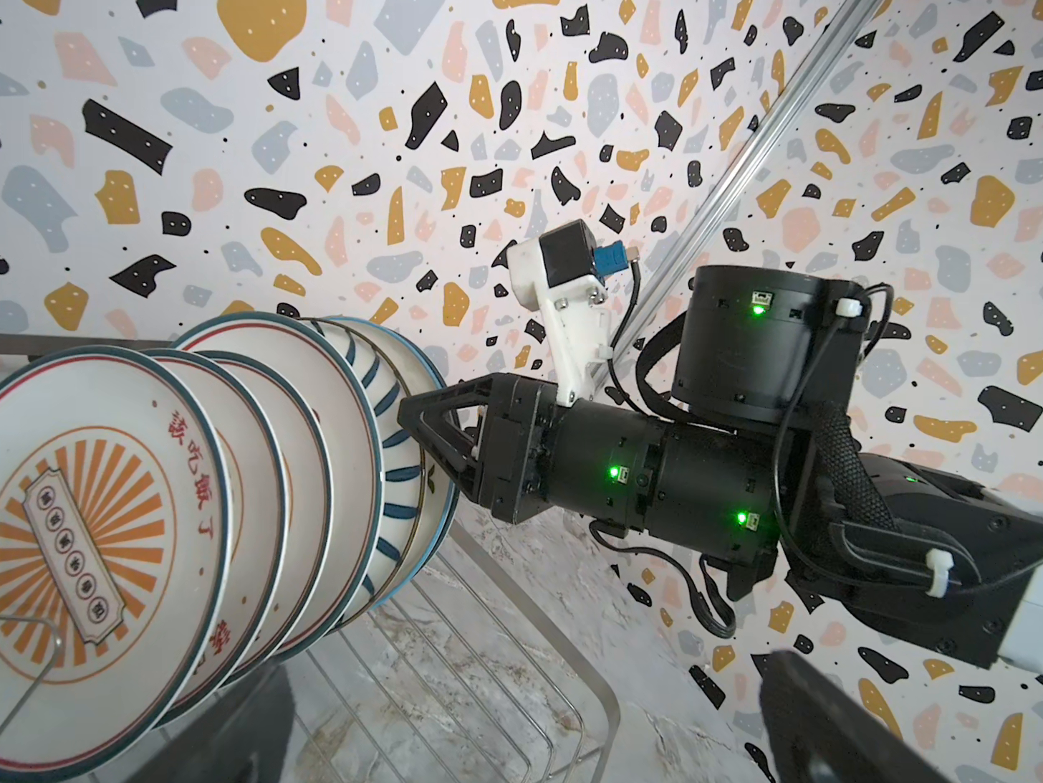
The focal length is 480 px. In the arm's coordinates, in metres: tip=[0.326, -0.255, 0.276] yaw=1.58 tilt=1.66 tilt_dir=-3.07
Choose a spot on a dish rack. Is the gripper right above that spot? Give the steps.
Dish rack: at (455, 710)
Where the gripper would land: below the picture
Error right in the picture ~ 0.103 m
Error up in the picture ~ 0.222 m
Picture right, in the arm's axes = (cos(yaw), sin(yaw)) = (cos(1.58), sin(1.58)) = (-0.009, 1.000)
Picture up, in the arm's axes = (-sin(yaw), cos(yaw)) = (-1.000, -0.009)
Move = error right * picture right + error up * picture up = 0.103 * (-0.009, 1.000) + 0.222 * (-1.000, -0.009) = (-0.223, 0.101) m
New position = tip + move = (0.326, -0.255) + (-0.223, 0.101) = (0.103, -0.154) m
Length of the move = sqrt((-0.223)**2 + 0.101**2) = 0.245 m
Lined up (within 0.02 m)? 0.245 >= 0.02, so no
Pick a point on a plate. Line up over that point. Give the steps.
Plate: at (82, 457)
Where the gripper would land: below the picture
Error right in the picture ~ -0.173 m
Error up in the picture ~ 0.153 m
Picture right, in the arm's axes = (cos(yaw), sin(yaw)) = (cos(1.58), sin(1.58)) = (-0.009, 1.000)
Picture up, in the arm's axes = (-sin(yaw), cos(yaw)) = (-1.000, -0.009)
Move = error right * picture right + error up * picture up = -0.173 * (-0.009, 1.000) + 0.153 * (-1.000, -0.009) = (-0.151, -0.174) m
New position = tip + move = (0.326, -0.255) + (-0.151, -0.174) = (0.175, -0.429) m
Length of the move = sqrt((-0.151)**2 + (-0.174)**2) = 0.230 m
Lined up to begin with (within 0.02 m)? 0.230 >= 0.02, so no
